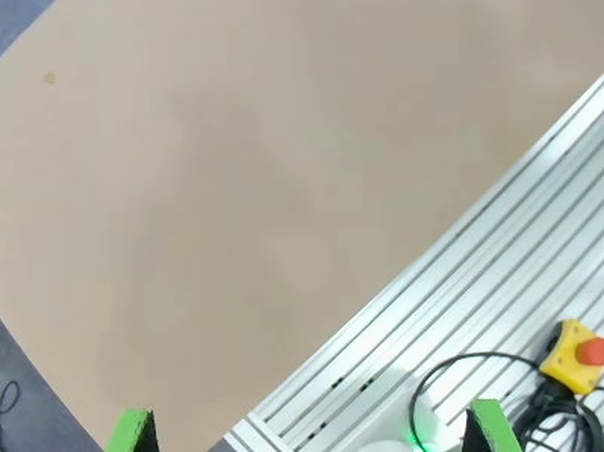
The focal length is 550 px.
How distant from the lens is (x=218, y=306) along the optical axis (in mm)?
615

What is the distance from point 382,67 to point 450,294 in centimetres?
31.6

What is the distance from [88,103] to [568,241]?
26.79 inches

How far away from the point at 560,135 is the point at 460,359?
35.9cm

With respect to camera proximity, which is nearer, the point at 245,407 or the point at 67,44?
the point at 245,407

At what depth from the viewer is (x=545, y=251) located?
2.376 ft

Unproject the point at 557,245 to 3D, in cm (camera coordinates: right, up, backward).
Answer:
(36.3, -2.4, -72.4)

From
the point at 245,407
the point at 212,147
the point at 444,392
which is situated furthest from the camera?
the point at 444,392

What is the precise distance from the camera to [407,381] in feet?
2.354

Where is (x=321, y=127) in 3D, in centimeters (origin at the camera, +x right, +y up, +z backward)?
(2.2, 11.4, -63.1)

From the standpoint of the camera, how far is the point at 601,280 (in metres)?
0.713

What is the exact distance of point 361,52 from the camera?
638 millimetres

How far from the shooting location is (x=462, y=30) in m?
0.632

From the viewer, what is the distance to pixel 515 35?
626 millimetres

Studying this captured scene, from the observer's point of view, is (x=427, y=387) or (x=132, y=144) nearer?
(x=132, y=144)

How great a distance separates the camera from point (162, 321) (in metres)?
0.618

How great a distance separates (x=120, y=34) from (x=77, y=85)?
0.087 metres

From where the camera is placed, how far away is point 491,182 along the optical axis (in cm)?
60.6

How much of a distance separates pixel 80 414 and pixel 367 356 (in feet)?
1.260

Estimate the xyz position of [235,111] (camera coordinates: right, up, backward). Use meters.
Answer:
(-0.079, 0.137, -0.642)

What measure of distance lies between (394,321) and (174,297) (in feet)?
0.975

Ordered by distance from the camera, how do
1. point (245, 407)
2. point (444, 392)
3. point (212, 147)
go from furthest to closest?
1. point (444, 392)
2. point (212, 147)
3. point (245, 407)
